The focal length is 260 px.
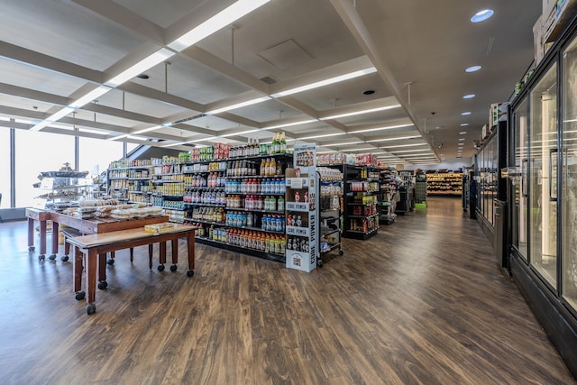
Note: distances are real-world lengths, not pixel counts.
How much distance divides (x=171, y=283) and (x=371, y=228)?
200 inches

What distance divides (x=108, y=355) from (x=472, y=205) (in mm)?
12219

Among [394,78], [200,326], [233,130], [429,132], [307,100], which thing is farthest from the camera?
[429,132]

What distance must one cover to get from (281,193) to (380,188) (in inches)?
214

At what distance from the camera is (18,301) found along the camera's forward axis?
3.06 m

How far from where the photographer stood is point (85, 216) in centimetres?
372

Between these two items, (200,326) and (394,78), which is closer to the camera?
(200,326)

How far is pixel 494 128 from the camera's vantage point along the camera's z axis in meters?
5.39

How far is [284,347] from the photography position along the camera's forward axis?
7.26 feet

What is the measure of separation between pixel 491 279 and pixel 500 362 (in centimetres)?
216

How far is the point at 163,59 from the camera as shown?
12.3 feet

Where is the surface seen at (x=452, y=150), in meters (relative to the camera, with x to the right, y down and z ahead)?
(11.77, -3.05, 18.38)

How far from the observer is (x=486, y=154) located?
7.48 m

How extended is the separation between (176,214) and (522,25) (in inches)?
301

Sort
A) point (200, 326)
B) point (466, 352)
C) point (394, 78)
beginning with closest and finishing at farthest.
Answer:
point (466, 352) → point (200, 326) → point (394, 78)

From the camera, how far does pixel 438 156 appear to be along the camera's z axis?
19547 millimetres

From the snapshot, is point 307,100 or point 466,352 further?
point 307,100

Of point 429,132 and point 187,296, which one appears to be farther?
point 429,132

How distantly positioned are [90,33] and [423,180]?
16921 mm

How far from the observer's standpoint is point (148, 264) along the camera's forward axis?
4480mm

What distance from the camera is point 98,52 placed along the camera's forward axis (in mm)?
4770

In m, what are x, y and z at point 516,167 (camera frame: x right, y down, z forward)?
(3.25, -0.36, 3.65)

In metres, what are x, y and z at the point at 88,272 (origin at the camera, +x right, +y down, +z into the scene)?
(-2.20, 0.88, 2.81)
